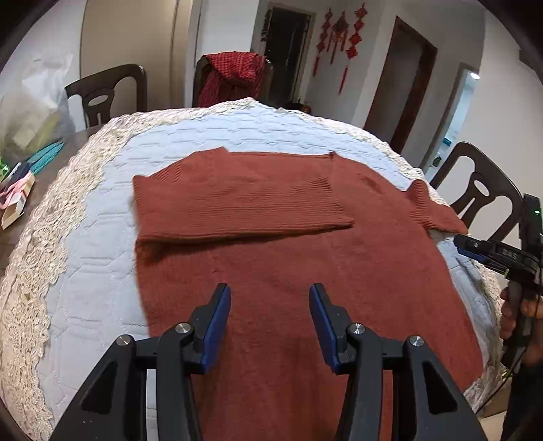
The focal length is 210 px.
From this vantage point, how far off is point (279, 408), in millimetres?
94
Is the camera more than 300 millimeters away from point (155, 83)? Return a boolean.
true
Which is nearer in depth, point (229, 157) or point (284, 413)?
point (284, 413)
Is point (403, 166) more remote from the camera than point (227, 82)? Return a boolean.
false
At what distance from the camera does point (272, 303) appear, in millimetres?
145
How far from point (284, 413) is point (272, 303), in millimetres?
80
